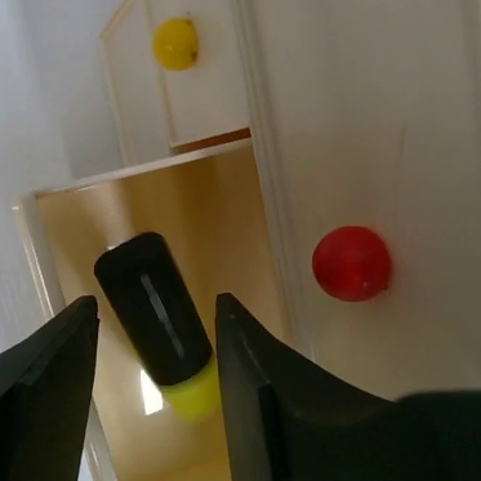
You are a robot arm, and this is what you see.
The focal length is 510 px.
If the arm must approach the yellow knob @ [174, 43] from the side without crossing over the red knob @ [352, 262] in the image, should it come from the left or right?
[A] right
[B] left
B
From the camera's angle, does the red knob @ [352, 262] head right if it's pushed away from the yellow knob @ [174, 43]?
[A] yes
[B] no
A
